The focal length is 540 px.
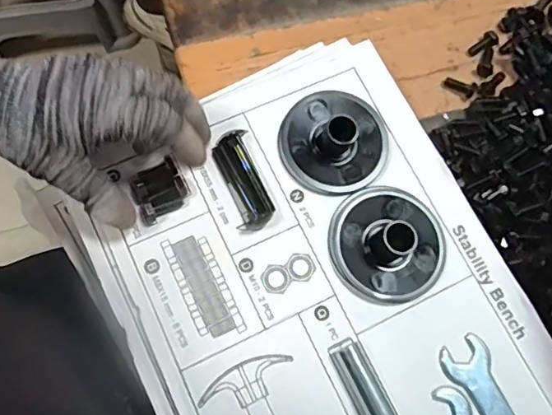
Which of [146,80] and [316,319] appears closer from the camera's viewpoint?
[146,80]

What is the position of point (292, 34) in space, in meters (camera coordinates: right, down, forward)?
(0.013, -0.142, 0.438)

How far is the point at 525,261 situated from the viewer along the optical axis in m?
0.390

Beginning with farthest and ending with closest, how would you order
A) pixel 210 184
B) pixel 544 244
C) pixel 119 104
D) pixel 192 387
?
1. pixel 544 244
2. pixel 210 184
3. pixel 192 387
4. pixel 119 104

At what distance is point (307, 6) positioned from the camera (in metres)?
0.448

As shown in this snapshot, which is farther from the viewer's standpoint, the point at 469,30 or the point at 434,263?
the point at 469,30

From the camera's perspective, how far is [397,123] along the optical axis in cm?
37.6

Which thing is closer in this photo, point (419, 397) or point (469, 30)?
point (419, 397)

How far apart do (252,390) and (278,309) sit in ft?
0.162

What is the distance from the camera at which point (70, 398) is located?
245mm

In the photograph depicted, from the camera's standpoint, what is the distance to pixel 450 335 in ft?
1.136

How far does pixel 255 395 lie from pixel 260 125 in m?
0.170

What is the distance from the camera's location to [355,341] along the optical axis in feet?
1.102

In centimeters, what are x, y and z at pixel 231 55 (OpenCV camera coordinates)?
(-3.6, -12.2, 42.4)

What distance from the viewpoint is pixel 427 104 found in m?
0.437

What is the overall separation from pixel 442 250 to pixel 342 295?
2.84 inches

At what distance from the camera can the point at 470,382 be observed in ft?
1.112

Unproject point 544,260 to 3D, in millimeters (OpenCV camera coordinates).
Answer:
(184, 36, 386)

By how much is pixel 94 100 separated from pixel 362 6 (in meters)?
0.272

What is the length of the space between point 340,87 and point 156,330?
203mm

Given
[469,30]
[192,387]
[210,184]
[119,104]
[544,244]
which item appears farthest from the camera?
[469,30]

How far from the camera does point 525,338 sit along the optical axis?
35.0 centimetres

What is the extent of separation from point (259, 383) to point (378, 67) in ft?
0.759
